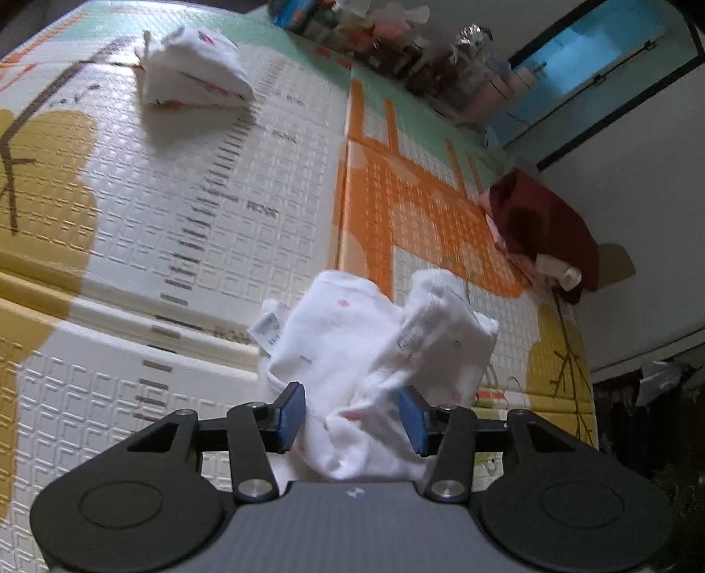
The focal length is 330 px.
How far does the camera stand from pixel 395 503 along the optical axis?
0.06 meters

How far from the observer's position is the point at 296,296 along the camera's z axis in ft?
0.82

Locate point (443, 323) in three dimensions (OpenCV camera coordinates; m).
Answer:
(0.052, 0.006, 0.186)

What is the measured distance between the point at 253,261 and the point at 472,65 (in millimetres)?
770

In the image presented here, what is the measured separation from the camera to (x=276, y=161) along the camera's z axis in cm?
28.9

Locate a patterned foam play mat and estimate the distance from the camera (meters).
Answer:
(177,219), 0.216 meters

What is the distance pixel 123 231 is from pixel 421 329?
213 mm

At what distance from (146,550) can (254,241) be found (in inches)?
9.23

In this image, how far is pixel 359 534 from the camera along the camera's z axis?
0.155 feet

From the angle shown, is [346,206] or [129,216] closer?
[129,216]

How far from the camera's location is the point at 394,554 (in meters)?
0.04

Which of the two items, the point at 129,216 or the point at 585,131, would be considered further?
the point at 585,131

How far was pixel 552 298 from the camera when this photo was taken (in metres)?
0.54

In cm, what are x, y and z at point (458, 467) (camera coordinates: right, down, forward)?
(2.4, 3.5, 6.6)

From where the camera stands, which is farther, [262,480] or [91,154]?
[91,154]

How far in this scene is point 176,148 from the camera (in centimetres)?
23.3

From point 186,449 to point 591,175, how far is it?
203.5 cm

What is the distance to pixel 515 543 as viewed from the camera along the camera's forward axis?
0.135ft
